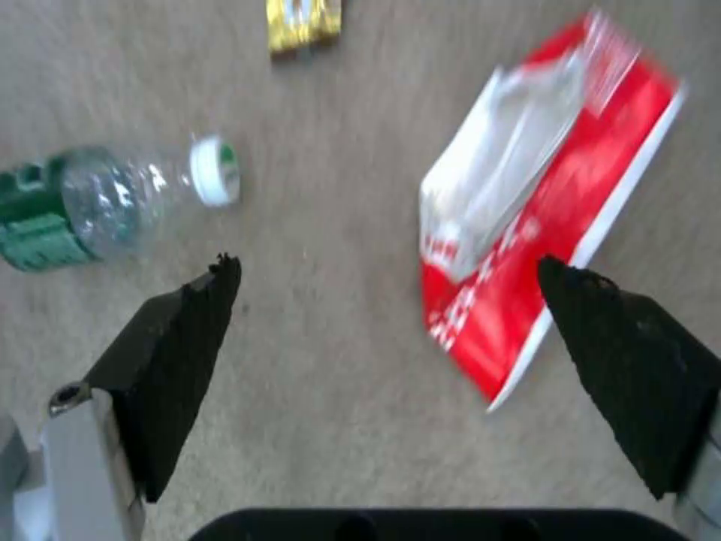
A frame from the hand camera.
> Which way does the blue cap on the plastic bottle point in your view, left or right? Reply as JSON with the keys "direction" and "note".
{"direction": "right", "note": "The bottle's cap is white, not blue."}
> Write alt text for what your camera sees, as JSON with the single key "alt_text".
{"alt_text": "A robot gripper's open black fingers above a grey-brown surface with a clear bottle, a red and white packet and a small gold item."}
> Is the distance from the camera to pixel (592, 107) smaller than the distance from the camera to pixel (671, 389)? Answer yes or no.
no
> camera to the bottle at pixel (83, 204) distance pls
223 millimetres
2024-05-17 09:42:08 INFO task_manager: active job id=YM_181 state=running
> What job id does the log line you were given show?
YM_181
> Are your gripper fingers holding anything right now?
No, they're empty.
